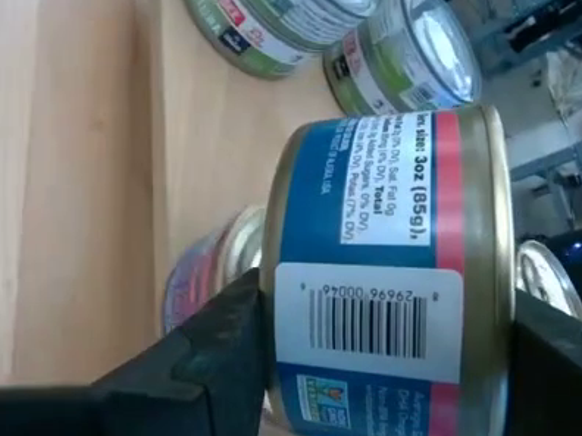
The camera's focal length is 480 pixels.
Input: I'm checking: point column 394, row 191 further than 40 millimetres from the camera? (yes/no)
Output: Yes
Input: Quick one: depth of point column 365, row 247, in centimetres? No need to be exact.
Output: 8 centimetres
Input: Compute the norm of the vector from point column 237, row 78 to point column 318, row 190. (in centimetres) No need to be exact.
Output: 18 centimetres
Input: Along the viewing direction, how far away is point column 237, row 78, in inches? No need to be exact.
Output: 10 inches
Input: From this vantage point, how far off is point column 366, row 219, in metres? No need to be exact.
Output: 0.08 metres
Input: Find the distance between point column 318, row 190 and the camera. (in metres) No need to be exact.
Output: 0.09 metres
